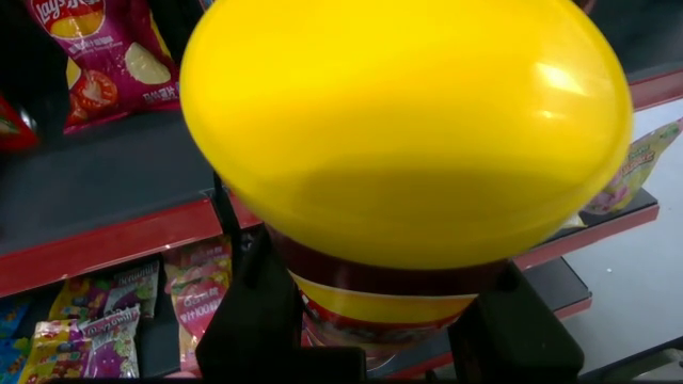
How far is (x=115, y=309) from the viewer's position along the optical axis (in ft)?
2.221

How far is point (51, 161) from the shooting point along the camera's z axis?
1.319 feet

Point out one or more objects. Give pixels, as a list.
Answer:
- yellow lid (406, 117)

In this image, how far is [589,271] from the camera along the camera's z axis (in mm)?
1161

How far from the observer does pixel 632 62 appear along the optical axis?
405 mm

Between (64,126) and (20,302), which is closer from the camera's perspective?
(64,126)

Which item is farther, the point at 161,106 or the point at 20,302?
the point at 20,302

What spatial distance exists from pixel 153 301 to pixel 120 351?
102mm

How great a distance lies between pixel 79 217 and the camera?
0.331 meters

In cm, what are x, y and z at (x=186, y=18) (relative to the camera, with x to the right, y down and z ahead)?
(-21.5, -24.7, 47.4)

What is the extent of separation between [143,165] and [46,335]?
0.576 metres

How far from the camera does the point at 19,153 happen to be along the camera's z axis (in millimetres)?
422

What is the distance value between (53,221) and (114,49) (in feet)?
0.671

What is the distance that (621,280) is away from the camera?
1.153 meters

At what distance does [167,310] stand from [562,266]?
3.724 ft

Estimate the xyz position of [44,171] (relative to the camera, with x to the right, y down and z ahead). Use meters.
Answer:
(-0.340, -0.030, 0.391)

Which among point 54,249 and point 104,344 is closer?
point 54,249

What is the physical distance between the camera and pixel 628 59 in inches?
16.16
